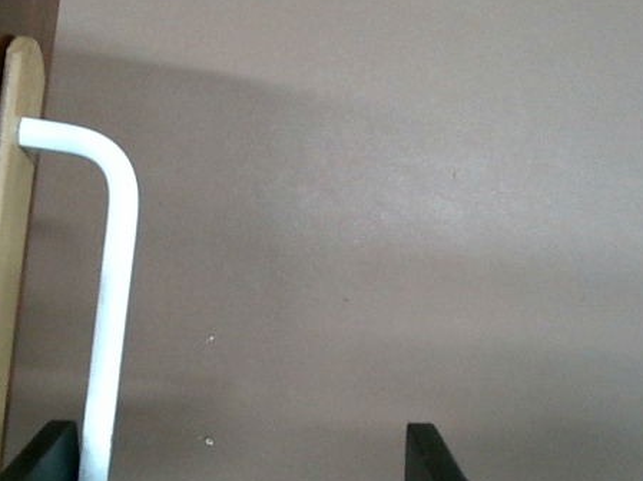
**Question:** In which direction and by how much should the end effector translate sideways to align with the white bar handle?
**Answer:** Left: 4.8 cm

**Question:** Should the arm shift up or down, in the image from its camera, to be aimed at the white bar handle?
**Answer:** Up

